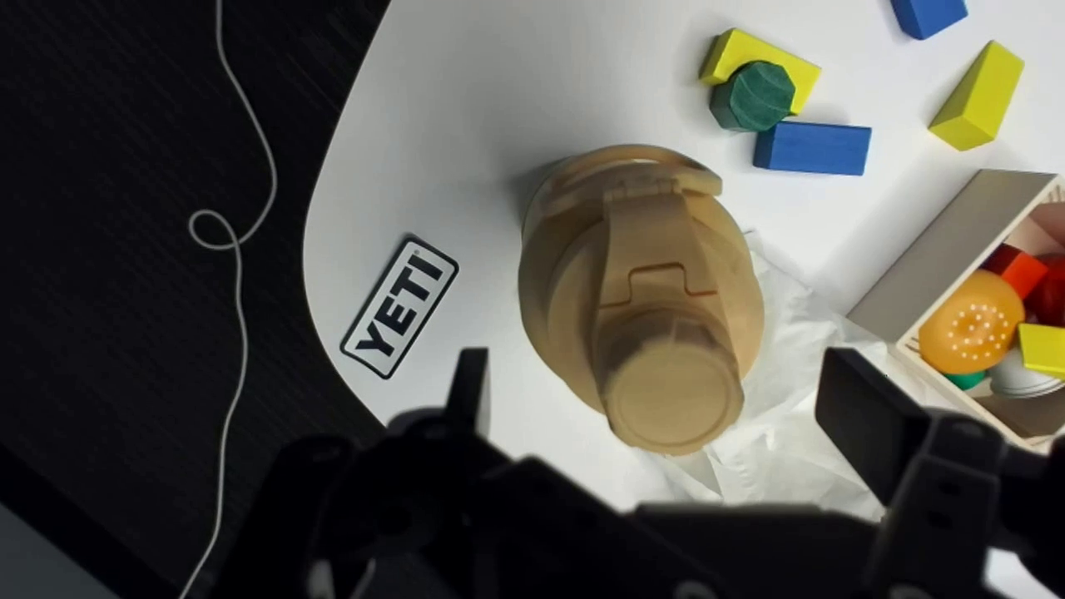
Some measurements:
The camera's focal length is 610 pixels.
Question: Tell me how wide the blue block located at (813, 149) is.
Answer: 30 mm

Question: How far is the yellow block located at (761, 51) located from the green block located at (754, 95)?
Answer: 28 mm

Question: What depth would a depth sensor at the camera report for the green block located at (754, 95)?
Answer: 359 mm

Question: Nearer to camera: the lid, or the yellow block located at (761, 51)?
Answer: The lid

